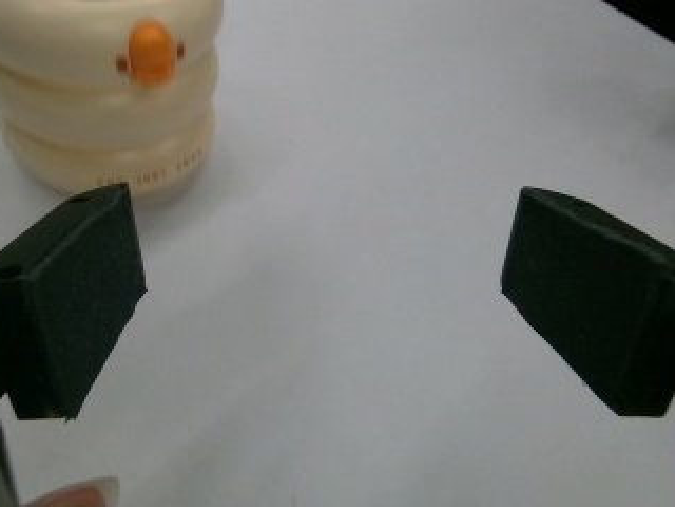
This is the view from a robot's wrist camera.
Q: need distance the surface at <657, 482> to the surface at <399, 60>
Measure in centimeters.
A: 30.3 cm
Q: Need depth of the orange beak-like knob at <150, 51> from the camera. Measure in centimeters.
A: 14.9 cm
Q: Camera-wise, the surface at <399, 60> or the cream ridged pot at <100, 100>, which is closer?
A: the cream ridged pot at <100, 100>
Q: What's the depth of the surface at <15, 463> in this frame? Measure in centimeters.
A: 15.1 cm
